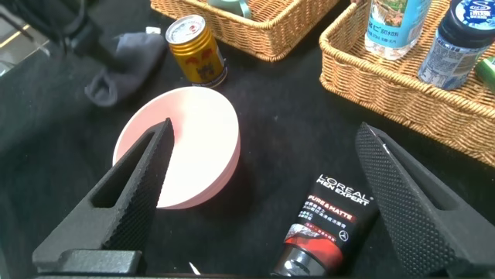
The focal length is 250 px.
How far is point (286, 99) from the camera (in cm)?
35.8
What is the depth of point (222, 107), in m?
0.295
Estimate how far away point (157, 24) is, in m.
0.543
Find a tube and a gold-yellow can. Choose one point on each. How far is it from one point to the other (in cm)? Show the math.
Tube: at (339, 211), depth ≈ 24.4 cm
Gold-yellow can: at (193, 46), depth ≈ 34.1 cm
Difference in the image plane ≈ 25.6 cm
Depth difference = 34.1 − 24.4 = 9.7 cm
Straight-line distance = √(difference in the image plane² + depth difference²) = √(25.6² + 9.7²) = 27.4 cm
